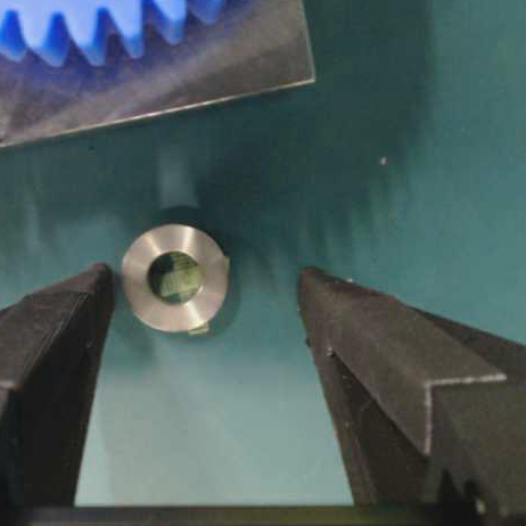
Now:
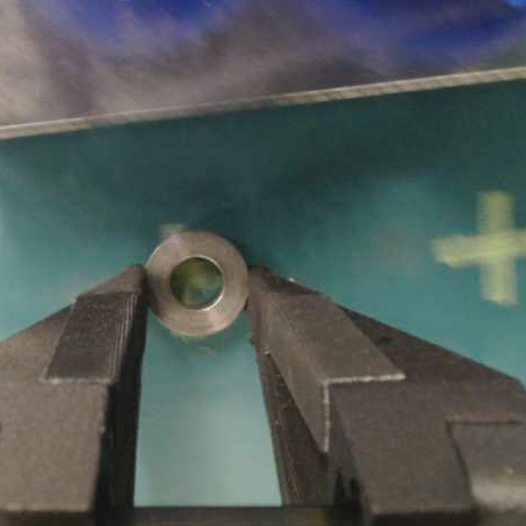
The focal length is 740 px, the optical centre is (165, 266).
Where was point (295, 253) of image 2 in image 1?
[2, 295]
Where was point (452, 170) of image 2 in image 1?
[145, 199]
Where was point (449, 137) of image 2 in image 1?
[137, 167]
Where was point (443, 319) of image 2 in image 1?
[159, 347]
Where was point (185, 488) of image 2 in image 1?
out of view
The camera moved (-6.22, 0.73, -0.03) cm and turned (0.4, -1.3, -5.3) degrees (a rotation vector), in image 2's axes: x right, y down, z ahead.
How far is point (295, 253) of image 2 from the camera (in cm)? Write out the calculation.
Same point in image 1: (2, 295)
Lens distortion: small
Corrected for the turn = (2, 295) rotated by (-0.4, 1.3, 5.3) degrees = (17, 286)
Disparity in x = 17 - 295 = -278 px
Pixels from centre = 17 - 165 = -148 px
Depth = (focal length * move right - pixels from centre * move ahead) / disparity = (740 * (-6.22) - (-148) * (-0.03)) / (-278) = (-4602.8 - 4.44) / (-278) = -4607.24 / (-278) = 16.6 cm
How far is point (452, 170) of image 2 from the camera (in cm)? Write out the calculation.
Same point in image 1: (145, 199)
Lens distortion: small
Corrected for the turn = (145, 199) rotated by (-0.4, 1.3, 5.3) degrees = (168, 203)
Disparity in x = 168 - 452 = -284 px
Pixels from centre = 168 - 165 = 3 px
Depth = (focal length * move right - pixels from centre * move ahead) / disparity = (740 * (-6.22) - 3 * (-0.03)) / (-284) = (-4602.8 - (-0.09)) / (-284) = -4602.71 / (-284) = 16.2 cm
